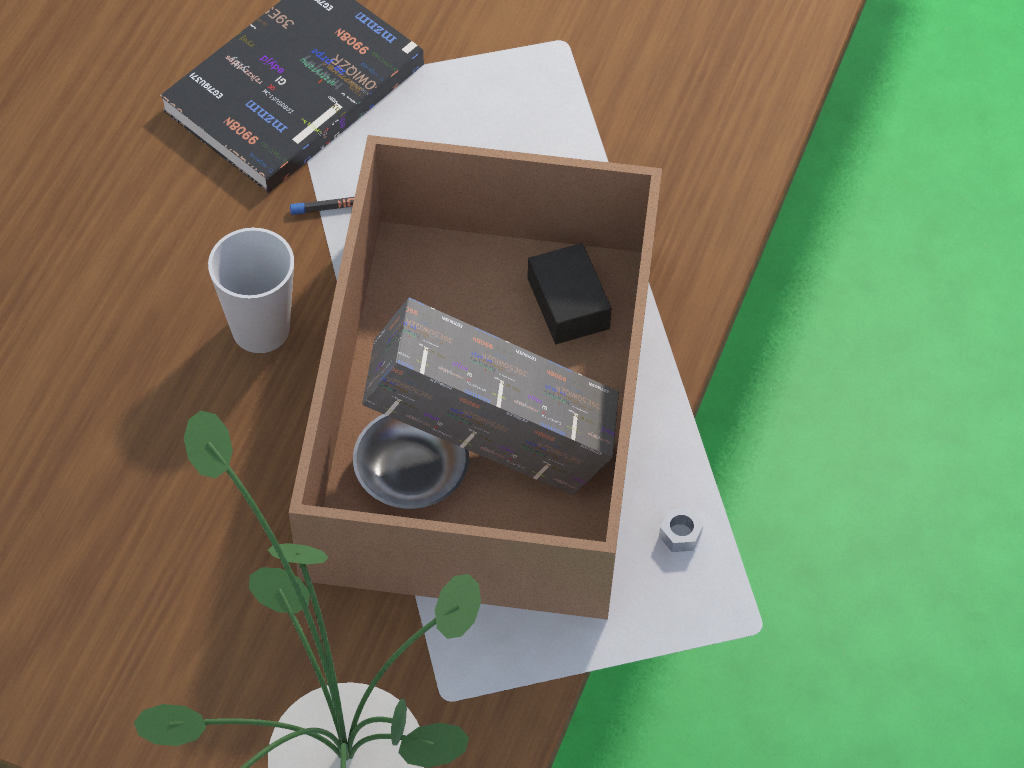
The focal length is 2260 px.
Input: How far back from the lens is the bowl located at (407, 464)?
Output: It's 1.94 m away.
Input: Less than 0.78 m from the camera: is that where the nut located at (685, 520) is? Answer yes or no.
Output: No
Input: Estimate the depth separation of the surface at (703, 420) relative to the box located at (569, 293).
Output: My estimate is 0.77 m.
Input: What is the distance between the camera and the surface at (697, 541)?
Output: Maybe 1.91 m.
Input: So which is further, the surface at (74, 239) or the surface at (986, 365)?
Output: Probably the surface at (986, 365).
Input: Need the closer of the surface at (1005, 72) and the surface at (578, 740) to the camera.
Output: The surface at (578, 740) sits closer.
